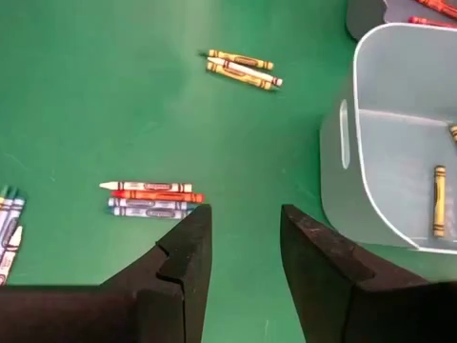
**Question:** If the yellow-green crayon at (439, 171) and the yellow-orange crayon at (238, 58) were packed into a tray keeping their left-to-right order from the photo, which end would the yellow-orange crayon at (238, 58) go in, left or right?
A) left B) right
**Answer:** A

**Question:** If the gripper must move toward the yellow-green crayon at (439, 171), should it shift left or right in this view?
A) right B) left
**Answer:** A

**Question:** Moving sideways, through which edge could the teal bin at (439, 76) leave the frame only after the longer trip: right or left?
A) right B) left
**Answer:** B

